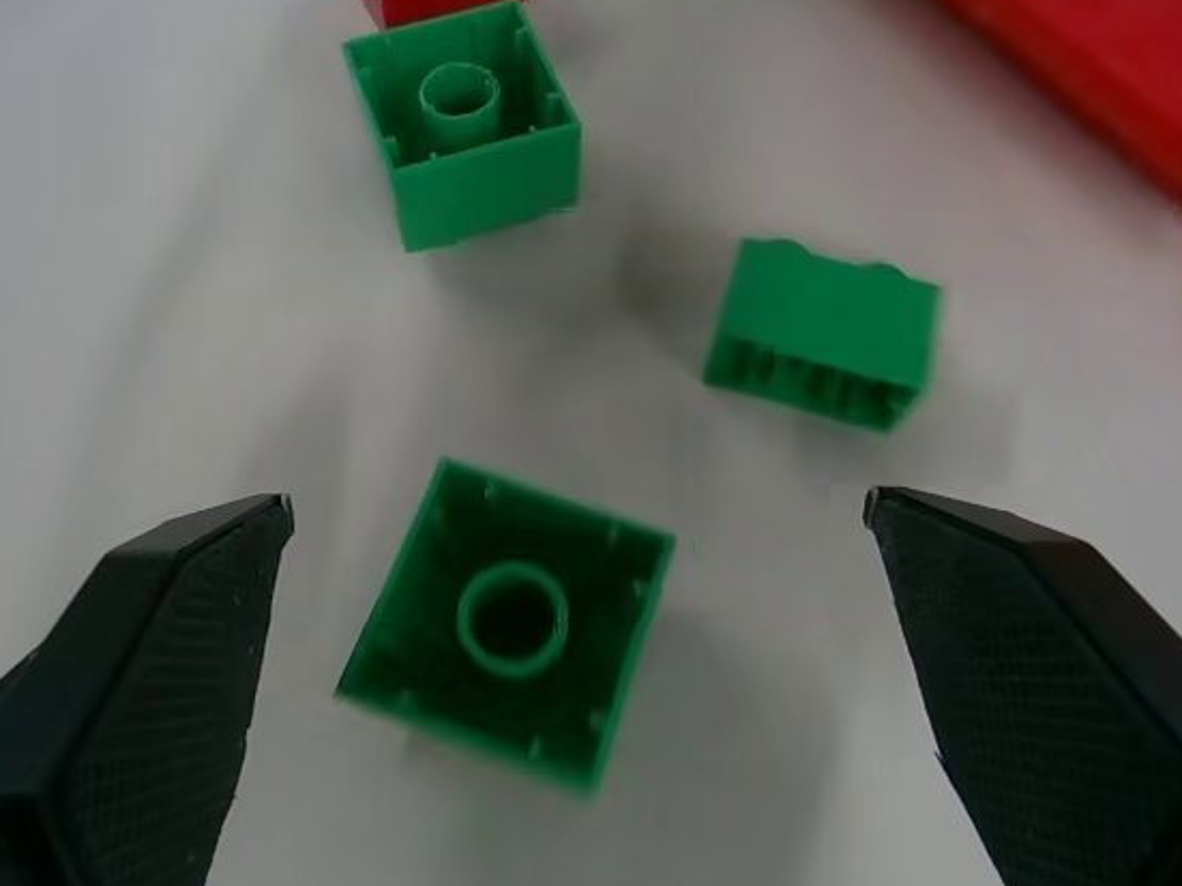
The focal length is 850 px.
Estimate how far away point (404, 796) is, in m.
0.106
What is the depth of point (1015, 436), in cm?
13.9
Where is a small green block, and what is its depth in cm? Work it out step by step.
Pixel: (829, 337)
Edge pixels: (726, 305), (929, 360)
Size in the image = sqrt((929 - 726)**2 + (360 - 305)**2) = 210 px
Actual size ~ 3.1 cm
Depth = focal length * actual size / size in the image = 850 * 3.1 / 210 = 12.5 cm
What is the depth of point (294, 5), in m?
0.177
